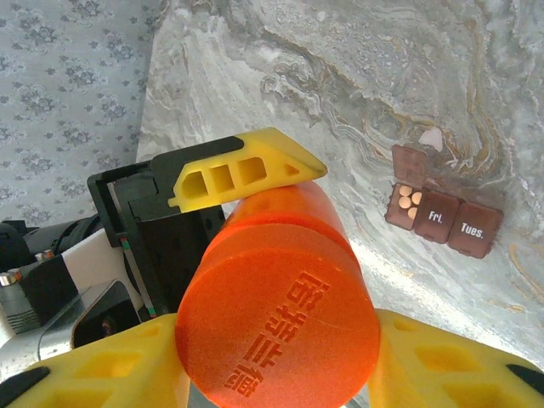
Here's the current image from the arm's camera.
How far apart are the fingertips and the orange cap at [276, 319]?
1.9 centimeters
